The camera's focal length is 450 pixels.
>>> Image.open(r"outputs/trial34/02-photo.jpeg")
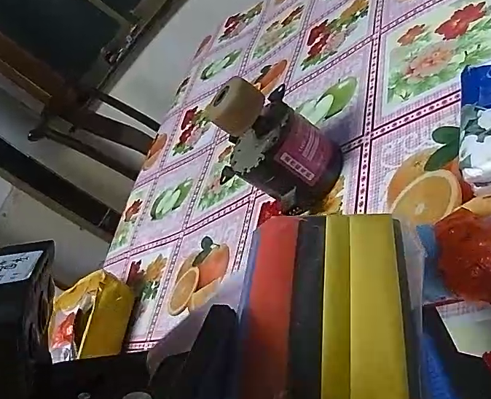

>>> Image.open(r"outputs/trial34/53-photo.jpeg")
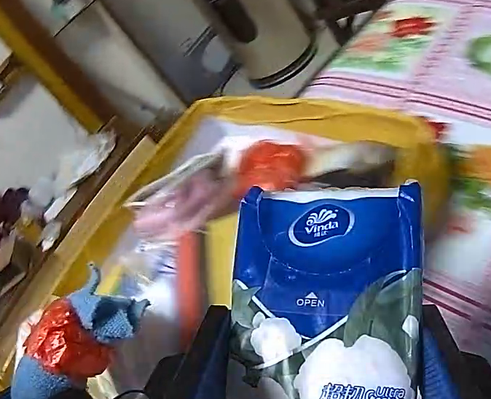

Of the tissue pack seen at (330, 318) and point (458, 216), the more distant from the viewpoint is point (458, 216).
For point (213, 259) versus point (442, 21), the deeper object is point (442, 21).
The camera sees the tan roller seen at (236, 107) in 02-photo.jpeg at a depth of 27 cm.
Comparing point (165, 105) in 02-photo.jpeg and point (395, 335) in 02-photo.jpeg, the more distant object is point (165, 105) in 02-photo.jpeg.
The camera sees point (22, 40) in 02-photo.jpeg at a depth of 204 cm.
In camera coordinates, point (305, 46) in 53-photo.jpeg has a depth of 205 cm.
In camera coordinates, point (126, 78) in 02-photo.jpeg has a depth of 195 cm.
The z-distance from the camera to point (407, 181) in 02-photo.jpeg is 24 cm.
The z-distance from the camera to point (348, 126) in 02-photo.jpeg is 32 cm.
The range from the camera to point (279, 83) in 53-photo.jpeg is 208 cm.
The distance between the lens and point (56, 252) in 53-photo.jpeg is 158 cm.
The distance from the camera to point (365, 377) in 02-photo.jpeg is 10 cm.
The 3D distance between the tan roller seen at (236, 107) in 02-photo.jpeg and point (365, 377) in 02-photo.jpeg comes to 20 cm.
